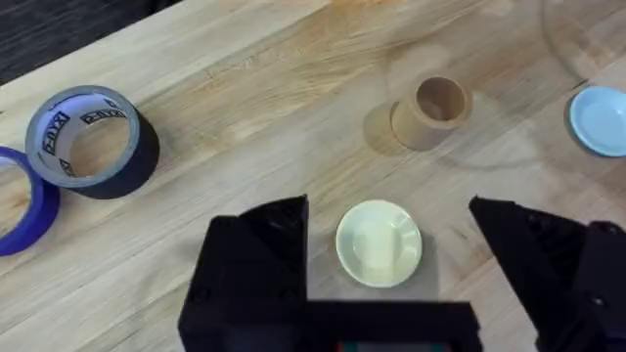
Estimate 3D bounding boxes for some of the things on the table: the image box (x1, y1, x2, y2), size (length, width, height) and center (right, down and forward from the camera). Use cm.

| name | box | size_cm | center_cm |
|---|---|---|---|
| black tape roll | [25, 86, 159, 199] | [9.6, 8.9, 4.9] | [-19.3, -2.7, 32.2] |
| brown cup | [391, 75, 472, 151] | [6.1, 5.3, 5.8] | [10.9, -5.8, 34.4] |

